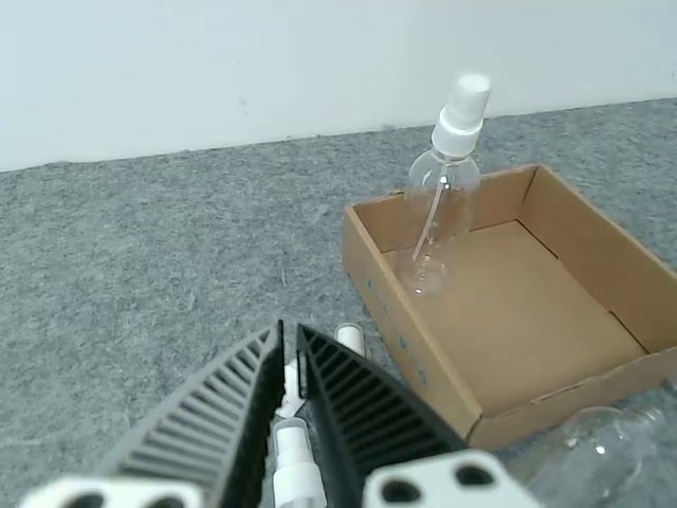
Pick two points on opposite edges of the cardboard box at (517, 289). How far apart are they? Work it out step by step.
Real size: about 15.8 cm
Opposite edges: (384, 342), (637, 243)
Apparent size = sqrt((637 - 384)^2 + (342 - 243)^2) = 272 px
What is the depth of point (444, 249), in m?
0.293
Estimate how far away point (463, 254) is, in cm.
34.2
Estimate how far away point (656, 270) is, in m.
0.268
